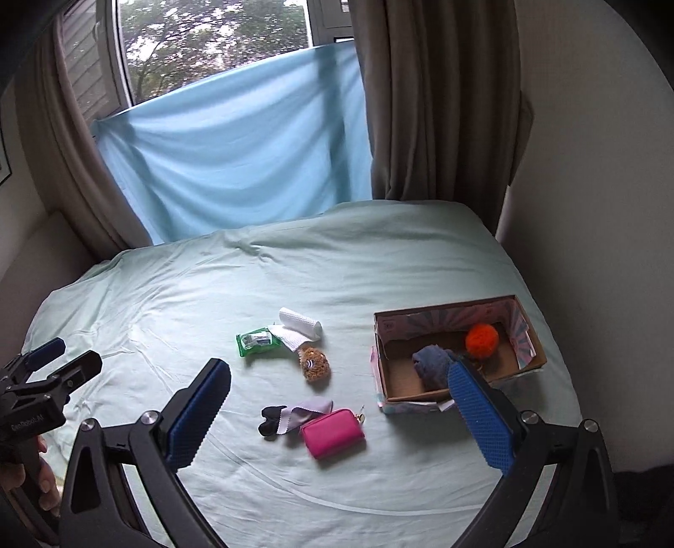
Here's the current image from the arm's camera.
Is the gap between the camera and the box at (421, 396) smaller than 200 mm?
no
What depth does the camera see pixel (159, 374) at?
About 527 mm.
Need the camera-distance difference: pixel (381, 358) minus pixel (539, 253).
That's about -242 mm.
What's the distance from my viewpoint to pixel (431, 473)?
Pixel (431, 473) sits about 342 mm away.
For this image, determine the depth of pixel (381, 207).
Roughly 798 mm.
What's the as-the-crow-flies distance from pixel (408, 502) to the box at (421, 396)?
About 200 mm.
